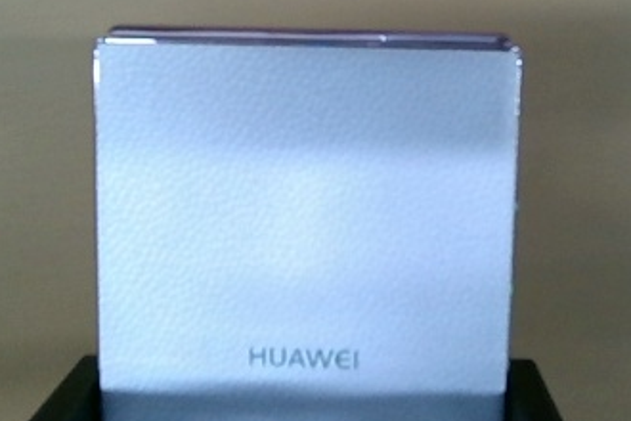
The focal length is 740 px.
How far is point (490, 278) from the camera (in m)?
0.130
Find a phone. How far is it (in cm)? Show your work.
Position in the image: (306, 188)
Edge pixels: (98, 261), (511, 269)
Span in pixels = √((511 − 98)² + (269 − 261)²) = 413 px
Actual span ≈ 7.3 cm
Depth = focal length × actual span / span in pixels = 740 × 7.3 / 413 = 13.1 cm
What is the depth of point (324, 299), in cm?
13.0
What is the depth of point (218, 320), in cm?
13.1
